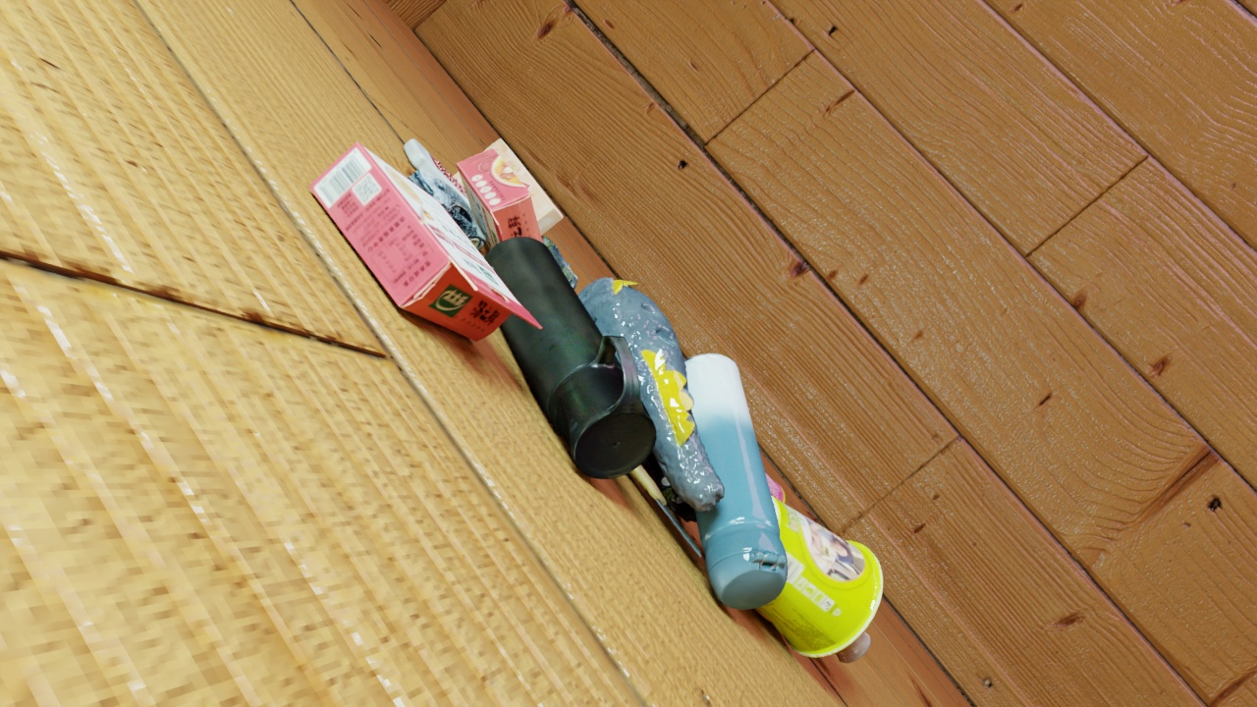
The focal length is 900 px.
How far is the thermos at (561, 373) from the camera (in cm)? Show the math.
Edges: (510, 238), (628, 474)
Physical size parallel to the image plane ≈ 19.9 cm
Apparent size = √((628 − 510)² + (474 − 238)²) = 264 px
Depth = focal length × physical size ÷ apparent size = 900 × 19.9 ÷ 264 = 67.8 cm
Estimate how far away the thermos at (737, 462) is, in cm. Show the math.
Edges: (700, 354), (756, 608)
Physical size parallel to the image plane ≈ 21.3 cm
Apparent size = √((756 − 700)² + (608 − 354)²) = 260 px
Depth = focal length × physical size ÷ apparent size = 900 × 21.3 ÷ 260 = 73.7 cm
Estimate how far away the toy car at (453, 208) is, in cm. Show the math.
Edges: (413, 171), (486, 247)
Physical size parallel to the image plane ≈ 9.9 cm
Apparent size = √((486 − 413)² + (247 − 171)²) = 105 px
Depth = focal length × physical size ÷ apparent size = 900 × 9.9 ÷ 105 = 84.9 cm
